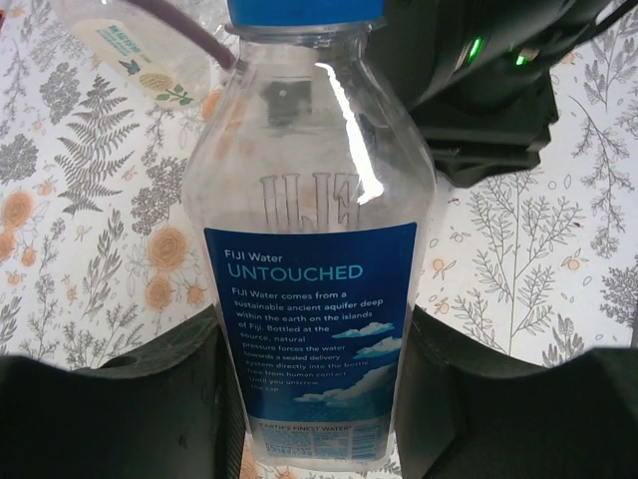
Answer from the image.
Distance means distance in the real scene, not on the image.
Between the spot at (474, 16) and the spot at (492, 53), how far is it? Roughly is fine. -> My estimate is 2 centimeters.
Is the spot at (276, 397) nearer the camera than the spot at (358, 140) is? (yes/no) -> No.
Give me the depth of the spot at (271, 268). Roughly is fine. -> I'd estimate 7 centimeters.
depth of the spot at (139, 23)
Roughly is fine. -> 29 centimeters.
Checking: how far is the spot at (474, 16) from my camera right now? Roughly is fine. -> Approximately 8 centimeters.
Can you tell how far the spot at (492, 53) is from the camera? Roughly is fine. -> Somewhere near 10 centimeters.
